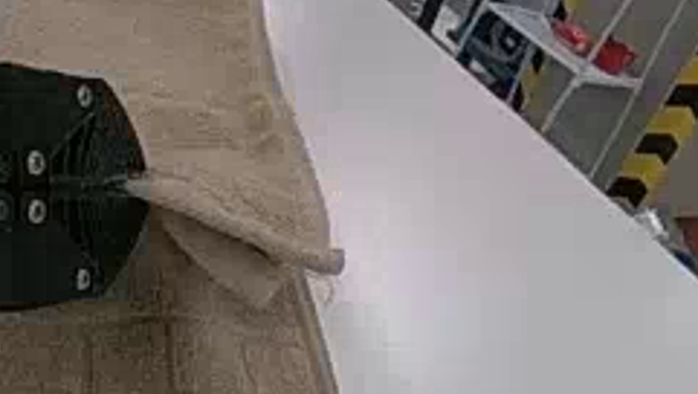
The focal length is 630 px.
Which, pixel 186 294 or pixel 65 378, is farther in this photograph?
pixel 186 294

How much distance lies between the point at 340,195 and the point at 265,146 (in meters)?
0.052

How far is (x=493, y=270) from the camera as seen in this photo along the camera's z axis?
0.353 meters

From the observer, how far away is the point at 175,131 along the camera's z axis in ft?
1.130

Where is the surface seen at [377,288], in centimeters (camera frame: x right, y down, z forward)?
(1.4, 4.5, 31.1)

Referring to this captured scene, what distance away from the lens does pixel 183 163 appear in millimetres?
317

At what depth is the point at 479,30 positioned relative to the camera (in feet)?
9.412

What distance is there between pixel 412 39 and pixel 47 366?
19.50 inches

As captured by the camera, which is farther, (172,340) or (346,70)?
(346,70)

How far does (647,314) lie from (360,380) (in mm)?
197

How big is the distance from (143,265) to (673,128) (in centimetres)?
217.9

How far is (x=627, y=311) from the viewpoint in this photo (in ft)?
1.182

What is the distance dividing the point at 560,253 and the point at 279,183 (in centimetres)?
18.3

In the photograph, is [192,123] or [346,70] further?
[346,70]

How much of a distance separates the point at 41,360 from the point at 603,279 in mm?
306

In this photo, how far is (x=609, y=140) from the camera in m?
2.231

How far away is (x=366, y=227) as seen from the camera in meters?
0.350

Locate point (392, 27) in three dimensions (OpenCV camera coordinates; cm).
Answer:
(4.4, -17.3, 63.9)

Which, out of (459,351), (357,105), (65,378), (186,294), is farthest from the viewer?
(357,105)

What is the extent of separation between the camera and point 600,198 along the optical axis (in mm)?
468

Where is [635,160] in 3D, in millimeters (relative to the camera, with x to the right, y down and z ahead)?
(1007, -128, 2188)

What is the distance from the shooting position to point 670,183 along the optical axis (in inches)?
88.19

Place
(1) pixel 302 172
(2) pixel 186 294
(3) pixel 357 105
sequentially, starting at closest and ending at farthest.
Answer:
(2) pixel 186 294 → (1) pixel 302 172 → (3) pixel 357 105
